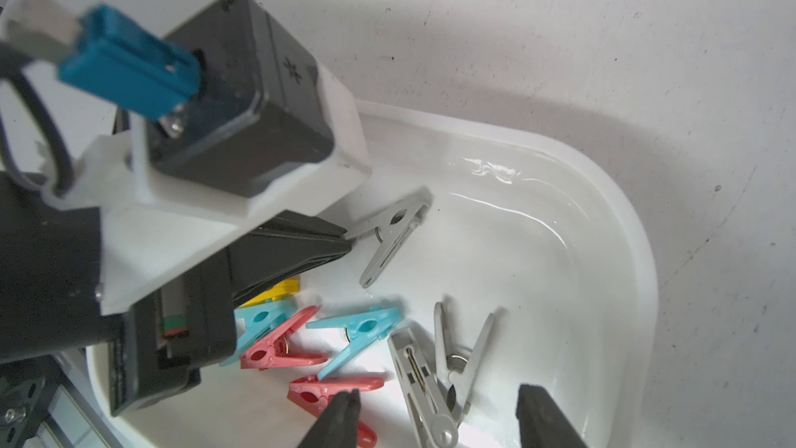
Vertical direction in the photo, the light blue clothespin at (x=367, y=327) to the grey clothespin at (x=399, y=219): up.
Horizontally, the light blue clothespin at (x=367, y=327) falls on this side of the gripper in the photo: left
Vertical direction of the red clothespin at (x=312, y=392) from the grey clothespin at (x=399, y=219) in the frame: down
